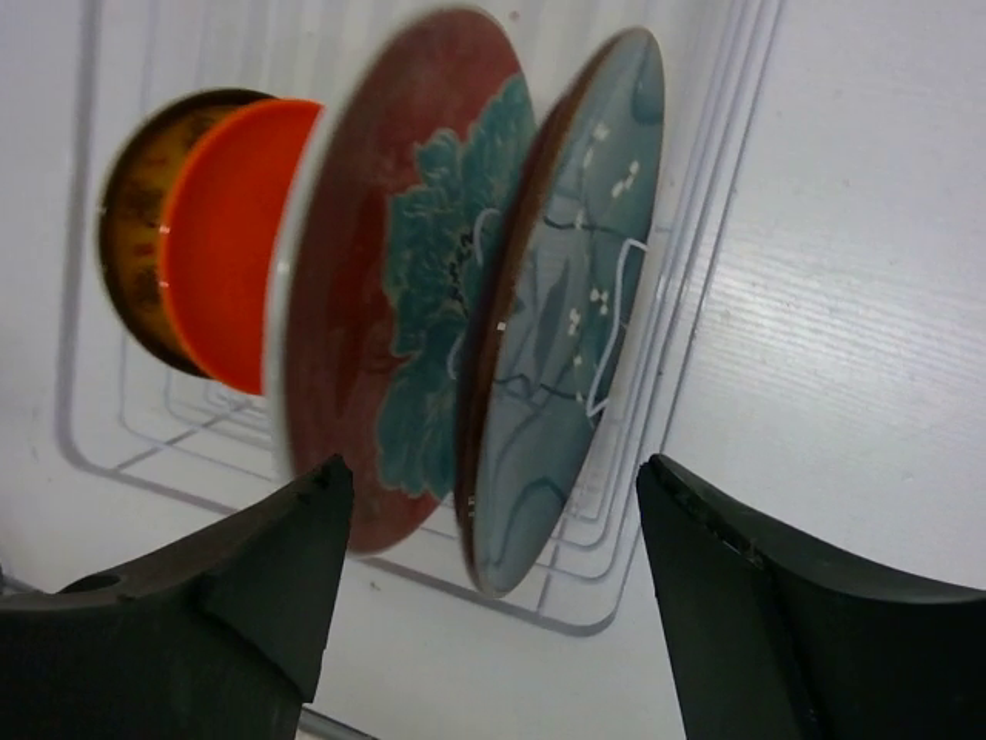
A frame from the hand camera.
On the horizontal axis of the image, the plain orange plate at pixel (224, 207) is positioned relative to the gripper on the left.
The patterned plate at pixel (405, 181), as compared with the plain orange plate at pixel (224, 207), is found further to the right in the image.
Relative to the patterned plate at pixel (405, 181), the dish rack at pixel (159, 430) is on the left in the image.
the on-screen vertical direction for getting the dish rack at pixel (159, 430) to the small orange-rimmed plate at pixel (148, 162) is up
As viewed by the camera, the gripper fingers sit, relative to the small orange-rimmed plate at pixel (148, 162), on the right.
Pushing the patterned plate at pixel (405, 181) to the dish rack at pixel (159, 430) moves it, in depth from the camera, farther
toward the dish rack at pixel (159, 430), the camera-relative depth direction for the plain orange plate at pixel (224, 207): farther
